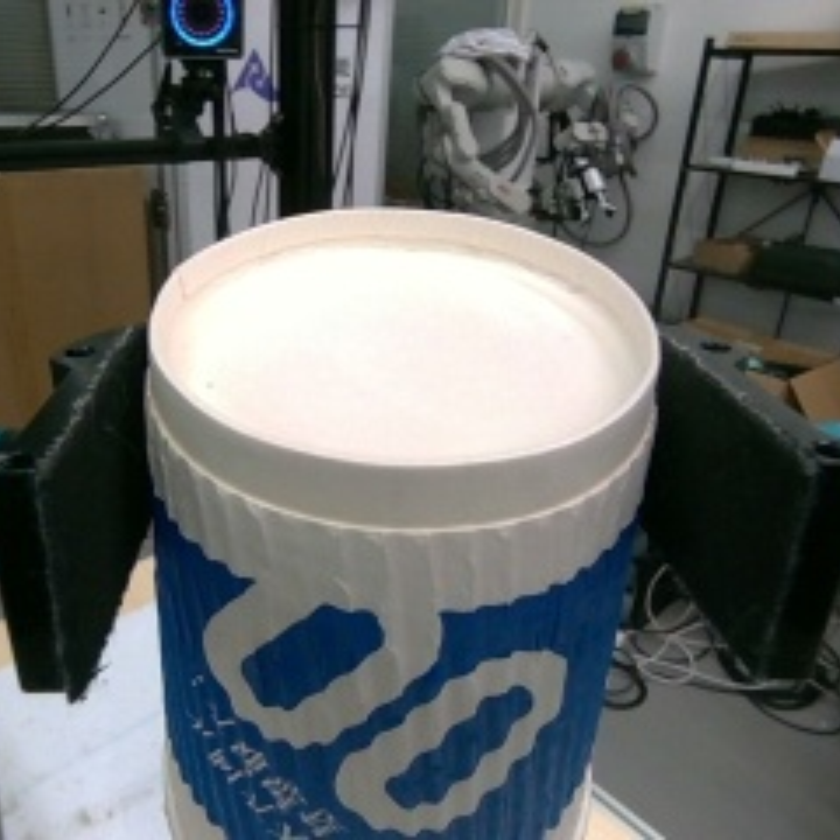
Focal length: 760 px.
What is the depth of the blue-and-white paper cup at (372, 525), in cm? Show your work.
Physical span ≈ 5.5 cm
Edge pixels: (155, 525), (631, 525)
Span in the image = 631 - 155 = 476 px
Depth = focal length * physical span / span in the image = 760 * 5.5 / 476 = 8.8 cm
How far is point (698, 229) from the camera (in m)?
3.09
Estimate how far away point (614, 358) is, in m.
0.09
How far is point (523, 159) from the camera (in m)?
2.83
